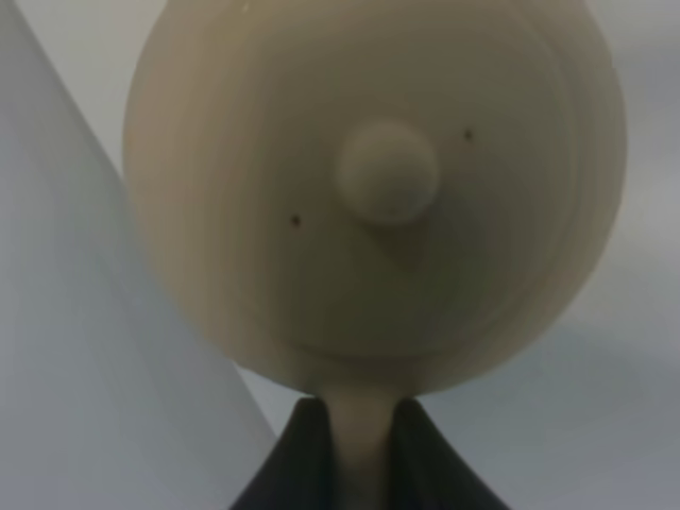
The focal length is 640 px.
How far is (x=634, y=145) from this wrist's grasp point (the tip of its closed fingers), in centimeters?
9.8

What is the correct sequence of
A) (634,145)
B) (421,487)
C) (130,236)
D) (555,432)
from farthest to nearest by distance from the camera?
(130,236) > (555,432) > (634,145) > (421,487)

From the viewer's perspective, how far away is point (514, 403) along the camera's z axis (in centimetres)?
21.2

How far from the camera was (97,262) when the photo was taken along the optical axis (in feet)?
0.892

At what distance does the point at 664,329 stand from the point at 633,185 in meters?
0.042

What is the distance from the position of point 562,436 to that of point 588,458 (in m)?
0.010

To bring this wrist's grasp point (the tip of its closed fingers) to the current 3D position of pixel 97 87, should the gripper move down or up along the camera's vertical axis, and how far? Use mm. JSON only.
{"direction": "up", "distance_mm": 95}

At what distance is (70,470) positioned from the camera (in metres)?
0.265

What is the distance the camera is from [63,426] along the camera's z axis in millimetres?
264

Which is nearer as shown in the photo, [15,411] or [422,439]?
[422,439]

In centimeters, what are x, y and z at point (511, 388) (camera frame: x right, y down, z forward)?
(5.4, 4.2, 21.0)

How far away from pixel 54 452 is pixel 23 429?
1.5cm

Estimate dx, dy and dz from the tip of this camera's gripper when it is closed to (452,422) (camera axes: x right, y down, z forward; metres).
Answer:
(0.034, 0.027, 0.104)

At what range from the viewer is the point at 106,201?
0.880 ft

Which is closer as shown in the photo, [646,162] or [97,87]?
[646,162]

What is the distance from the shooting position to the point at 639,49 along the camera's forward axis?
15.4 cm

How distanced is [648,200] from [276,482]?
12.5 centimetres

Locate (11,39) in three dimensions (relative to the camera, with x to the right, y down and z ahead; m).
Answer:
(-0.134, -0.088, 0.260)

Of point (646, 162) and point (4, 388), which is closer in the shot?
point (646, 162)

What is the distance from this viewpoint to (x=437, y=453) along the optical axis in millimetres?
97

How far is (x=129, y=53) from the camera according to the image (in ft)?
0.763

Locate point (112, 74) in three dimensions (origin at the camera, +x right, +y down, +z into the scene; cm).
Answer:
(-8.7, -6.8, 24.1)

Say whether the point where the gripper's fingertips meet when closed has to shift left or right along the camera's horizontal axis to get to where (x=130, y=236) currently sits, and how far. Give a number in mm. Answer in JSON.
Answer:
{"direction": "left", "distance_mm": 93}

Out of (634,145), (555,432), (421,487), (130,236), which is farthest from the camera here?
(130,236)

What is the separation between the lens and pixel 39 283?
27.2 cm

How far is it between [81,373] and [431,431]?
0.206 m
